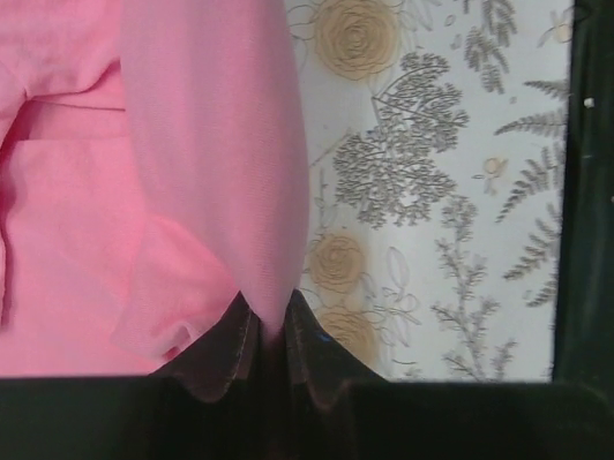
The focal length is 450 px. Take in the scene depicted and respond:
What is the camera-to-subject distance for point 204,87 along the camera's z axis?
0.142 meters

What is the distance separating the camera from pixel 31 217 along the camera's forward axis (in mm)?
183

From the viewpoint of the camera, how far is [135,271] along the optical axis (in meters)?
0.187

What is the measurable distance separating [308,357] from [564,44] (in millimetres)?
223

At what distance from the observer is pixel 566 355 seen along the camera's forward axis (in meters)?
0.241

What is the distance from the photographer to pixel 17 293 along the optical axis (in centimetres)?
18.4

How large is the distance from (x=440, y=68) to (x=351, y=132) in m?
0.053

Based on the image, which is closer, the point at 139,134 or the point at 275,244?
the point at 275,244

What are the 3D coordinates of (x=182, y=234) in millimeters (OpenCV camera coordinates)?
(-49, 2, 176)

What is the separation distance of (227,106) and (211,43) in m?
0.020

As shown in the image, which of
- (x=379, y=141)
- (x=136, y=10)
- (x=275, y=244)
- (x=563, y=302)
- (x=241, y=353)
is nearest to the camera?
(x=241, y=353)

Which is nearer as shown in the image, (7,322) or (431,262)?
(7,322)

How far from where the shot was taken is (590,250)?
0.786ft

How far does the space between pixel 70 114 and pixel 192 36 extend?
76 millimetres

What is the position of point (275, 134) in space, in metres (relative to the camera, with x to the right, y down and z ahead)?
(-0.010, -0.029, 0.137)

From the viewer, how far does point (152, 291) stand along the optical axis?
188 mm

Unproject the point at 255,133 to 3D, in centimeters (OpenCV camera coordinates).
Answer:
(-1.6, -2.9, 13.7)

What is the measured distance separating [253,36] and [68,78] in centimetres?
9.3

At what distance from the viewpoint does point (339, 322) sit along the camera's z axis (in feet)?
0.721

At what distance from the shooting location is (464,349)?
231 millimetres

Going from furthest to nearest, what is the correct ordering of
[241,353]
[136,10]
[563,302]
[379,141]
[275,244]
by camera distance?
[563,302] → [379,141] → [136,10] → [275,244] → [241,353]

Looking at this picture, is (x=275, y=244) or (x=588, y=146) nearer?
(x=275, y=244)

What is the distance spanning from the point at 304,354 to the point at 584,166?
0.692 feet
